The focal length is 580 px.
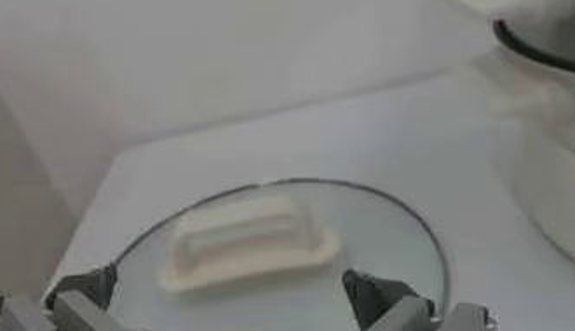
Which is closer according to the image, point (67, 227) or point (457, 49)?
point (457, 49)

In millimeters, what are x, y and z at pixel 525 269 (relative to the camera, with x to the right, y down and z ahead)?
(157, 69, 411)

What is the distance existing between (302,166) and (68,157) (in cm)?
36.1

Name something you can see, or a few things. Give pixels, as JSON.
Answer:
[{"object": "glass lid", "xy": [286, 243]}]

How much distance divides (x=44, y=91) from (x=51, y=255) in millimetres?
268

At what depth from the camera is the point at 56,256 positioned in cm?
84.4

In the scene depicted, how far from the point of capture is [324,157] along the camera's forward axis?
599mm

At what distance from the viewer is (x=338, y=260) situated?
1.481 ft

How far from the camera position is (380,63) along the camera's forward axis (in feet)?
2.309

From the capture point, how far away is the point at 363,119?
2.134ft

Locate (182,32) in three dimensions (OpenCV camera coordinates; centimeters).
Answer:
(-13.0, -16.3, 68.6)

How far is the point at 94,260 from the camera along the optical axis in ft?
1.757

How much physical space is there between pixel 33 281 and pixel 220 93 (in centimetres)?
44.1

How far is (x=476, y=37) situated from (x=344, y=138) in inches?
8.22

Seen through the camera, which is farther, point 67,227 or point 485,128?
point 67,227

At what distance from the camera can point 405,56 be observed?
2.299 ft

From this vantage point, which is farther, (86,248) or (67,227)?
(67,227)

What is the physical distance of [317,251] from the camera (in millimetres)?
423
